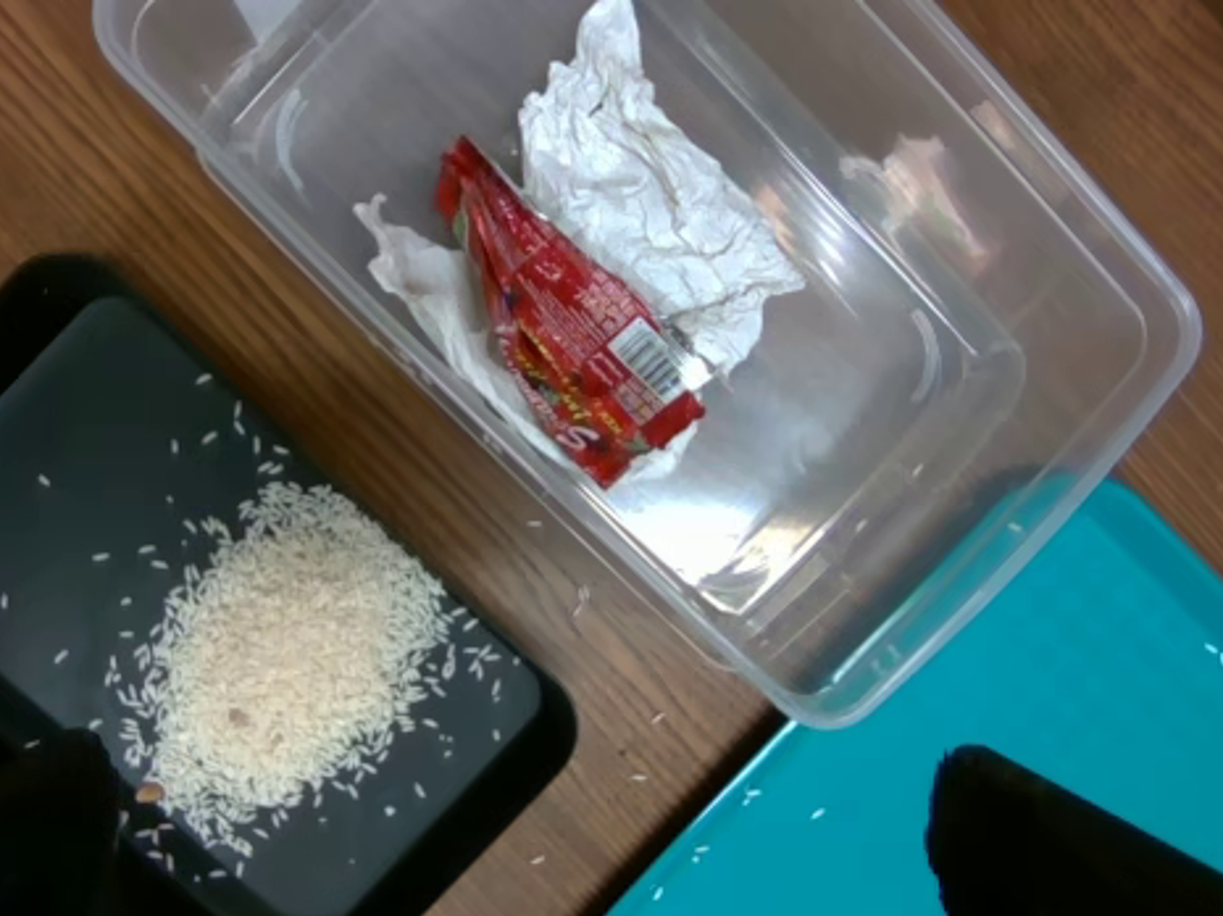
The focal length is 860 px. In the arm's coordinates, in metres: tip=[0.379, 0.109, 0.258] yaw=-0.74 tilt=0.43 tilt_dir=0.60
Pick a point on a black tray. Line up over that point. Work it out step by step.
Black tray: at (11, 475)
Where the gripper would land: (459, 534)
Gap right in the picture ≈ -0.179 m
Gap up in the picture ≈ 0.024 m
Picture right, in the arm's axes = (cos(yaw), sin(yaw)) = (cos(-0.74), sin(-0.74)) = (0.738, -0.674)
Picture up, in the arm's axes = (-sin(yaw), cos(yaw)) = (0.674, 0.738)
Move = gap right × picture right + gap up × picture up = -0.179 × (0.738, -0.674) + 0.024 × (0.674, 0.738) = (-0.116, 0.138) m
Target = tip + move = (0.379, 0.109) + (-0.116, 0.138) = (0.263, 0.247) m
Length of the move = √((-0.116)² + 0.138²) = 0.180 m
Lined up before the move (within 0.02 m)? 0.180 ≥ 0.02, so no
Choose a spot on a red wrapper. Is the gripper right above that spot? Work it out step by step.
Red wrapper: at (590, 354)
Where the gripper would land: (459, 534)
Gap right in the picture ≈ 0.046 m
Gap up in the picture ≈ 0.071 m
Picture right, in the arm's axes = (cos(yaw), sin(yaw)) = (cos(-0.74), sin(-0.74)) = (0.738, -0.674)
Picture up, in the arm's axes = (-sin(yaw), cos(yaw)) = (0.674, 0.738)
Move = gap right × picture right + gap up × picture up = 0.046 × (0.738, -0.674) + 0.071 × (0.674, 0.738) = (0.082, 0.021) m
Target = tip + move = (0.379, 0.109) + (0.082, 0.021) = (0.461, 0.130) m
Length of the move = √(0.082² + 0.021²) = 0.085 m
Lined up (within 0.02 m)? 0.085 ≥ 0.02, so no
